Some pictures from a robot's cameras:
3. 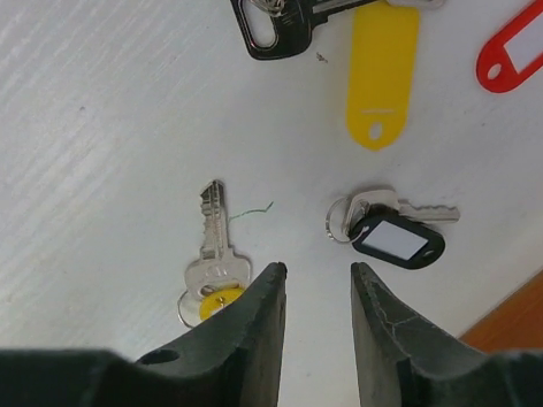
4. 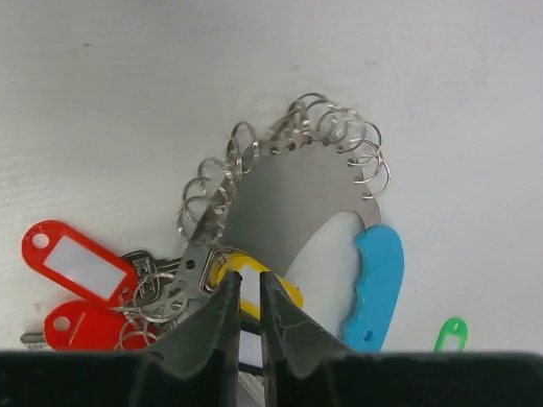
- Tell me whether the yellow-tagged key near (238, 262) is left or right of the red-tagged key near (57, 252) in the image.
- Right.
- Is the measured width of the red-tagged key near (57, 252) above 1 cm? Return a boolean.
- True
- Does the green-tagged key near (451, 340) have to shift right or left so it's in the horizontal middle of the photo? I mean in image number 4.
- Left.
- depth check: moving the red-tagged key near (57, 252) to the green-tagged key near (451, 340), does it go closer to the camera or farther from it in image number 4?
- Farther.
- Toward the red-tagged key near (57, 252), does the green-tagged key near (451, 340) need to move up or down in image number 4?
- Up.
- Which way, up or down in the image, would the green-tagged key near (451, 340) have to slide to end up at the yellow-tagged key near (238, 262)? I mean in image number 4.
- Up.
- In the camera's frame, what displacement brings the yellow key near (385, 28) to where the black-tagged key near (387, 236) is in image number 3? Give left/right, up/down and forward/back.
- Right 0.8 cm; down 6.3 cm; forward 5.2 cm.
